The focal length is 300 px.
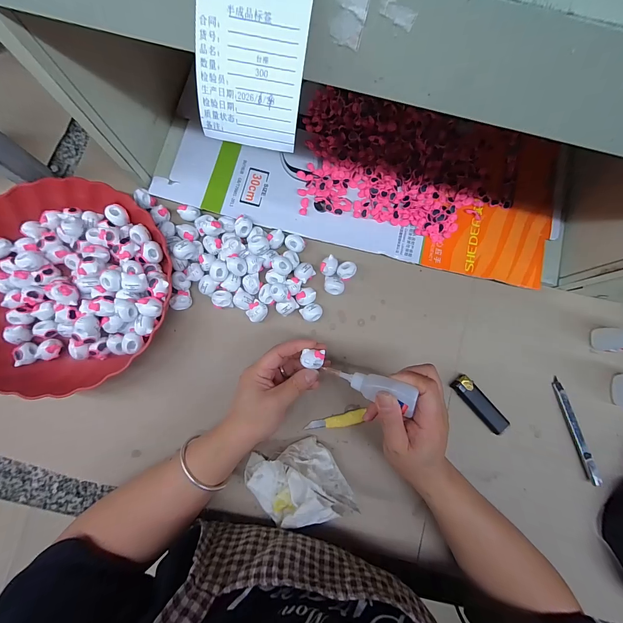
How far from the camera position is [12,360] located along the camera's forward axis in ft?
1.109

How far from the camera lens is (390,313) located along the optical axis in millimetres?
391

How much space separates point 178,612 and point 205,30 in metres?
0.352

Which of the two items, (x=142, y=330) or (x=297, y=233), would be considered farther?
(x=297, y=233)

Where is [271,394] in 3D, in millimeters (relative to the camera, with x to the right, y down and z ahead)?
(-41, 84, 299)

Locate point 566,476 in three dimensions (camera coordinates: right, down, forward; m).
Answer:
(0.331, 0.214, 0.386)

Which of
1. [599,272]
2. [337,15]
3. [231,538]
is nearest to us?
[337,15]

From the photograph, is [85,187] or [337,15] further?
[85,187]

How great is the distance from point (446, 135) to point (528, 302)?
25.9 centimetres

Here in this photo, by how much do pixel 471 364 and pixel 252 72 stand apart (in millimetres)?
470

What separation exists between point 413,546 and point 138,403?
0.374 m

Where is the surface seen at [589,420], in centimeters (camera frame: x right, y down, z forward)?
(37.9, 14.9, 40.5)

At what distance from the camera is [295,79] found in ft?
0.471

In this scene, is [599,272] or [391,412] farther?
[599,272]

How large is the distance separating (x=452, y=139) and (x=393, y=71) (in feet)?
0.942

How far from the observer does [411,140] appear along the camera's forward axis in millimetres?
394

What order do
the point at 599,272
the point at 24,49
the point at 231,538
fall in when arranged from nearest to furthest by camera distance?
1. the point at 24,49
2. the point at 231,538
3. the point at 599,272

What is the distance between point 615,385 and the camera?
1.288 feet

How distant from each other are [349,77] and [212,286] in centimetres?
26.5

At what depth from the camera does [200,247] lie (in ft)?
1.230

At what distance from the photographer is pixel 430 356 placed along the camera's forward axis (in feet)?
1.258

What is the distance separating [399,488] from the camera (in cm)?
36.8

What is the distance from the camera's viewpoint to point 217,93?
5.85 inches
